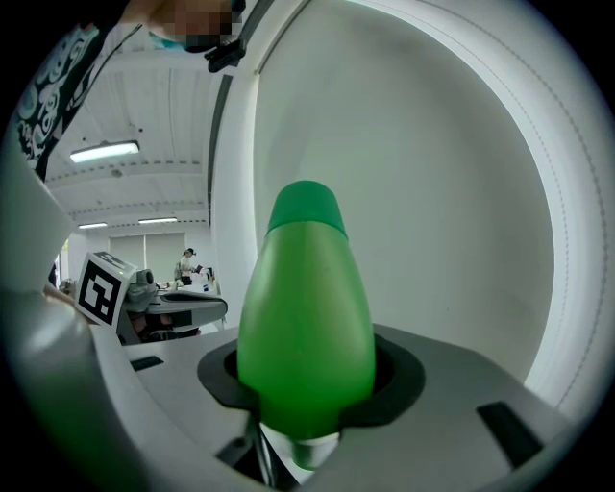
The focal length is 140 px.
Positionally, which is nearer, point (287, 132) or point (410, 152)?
point (410, 152)

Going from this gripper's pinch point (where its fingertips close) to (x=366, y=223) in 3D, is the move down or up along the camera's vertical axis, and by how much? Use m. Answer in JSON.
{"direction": "up", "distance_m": 0.087}

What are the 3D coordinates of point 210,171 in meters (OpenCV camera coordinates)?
(-1.877, -1.445, 2.290)

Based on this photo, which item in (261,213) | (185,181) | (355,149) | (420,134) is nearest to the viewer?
(420,134)

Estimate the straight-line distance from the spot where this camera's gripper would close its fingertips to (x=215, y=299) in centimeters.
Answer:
13.6

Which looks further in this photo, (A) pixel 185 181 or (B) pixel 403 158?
(A) pixel 185 181

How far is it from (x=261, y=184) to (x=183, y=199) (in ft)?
14.106

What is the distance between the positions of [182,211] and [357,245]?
17.321 ft

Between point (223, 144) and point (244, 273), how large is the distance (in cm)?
71.6

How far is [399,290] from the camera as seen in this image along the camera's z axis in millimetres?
167

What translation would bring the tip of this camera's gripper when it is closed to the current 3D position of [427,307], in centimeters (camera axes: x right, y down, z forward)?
(14.7, 1.9, 3.0)

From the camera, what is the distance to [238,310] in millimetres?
612

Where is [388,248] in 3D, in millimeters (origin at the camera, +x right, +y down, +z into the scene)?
(104, 2, 176)

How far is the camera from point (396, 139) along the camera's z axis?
14.5 centimetres

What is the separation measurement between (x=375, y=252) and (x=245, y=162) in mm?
823

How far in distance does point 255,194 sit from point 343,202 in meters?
0.582

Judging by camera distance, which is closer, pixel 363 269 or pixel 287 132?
pixel 363 269

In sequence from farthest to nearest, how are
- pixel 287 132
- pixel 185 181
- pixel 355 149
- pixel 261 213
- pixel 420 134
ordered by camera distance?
pixel 185 181 > pixel 261 213 > pixel 287 132 > pixel 355 149 > pixel 420 134

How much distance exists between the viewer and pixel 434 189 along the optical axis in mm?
121

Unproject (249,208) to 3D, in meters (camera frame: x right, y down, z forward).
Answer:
(-0.303, -0.198, 0.696)

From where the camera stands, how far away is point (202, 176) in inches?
90.96

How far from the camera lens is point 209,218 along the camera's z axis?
4494 millimetres

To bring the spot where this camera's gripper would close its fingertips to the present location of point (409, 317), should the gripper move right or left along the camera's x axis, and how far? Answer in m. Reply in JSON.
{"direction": "right", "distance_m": 0.137}

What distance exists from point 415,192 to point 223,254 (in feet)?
2.317

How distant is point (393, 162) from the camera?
0.508 ft

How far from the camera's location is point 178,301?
13.4 cm

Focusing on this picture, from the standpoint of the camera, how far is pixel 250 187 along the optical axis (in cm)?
70.4
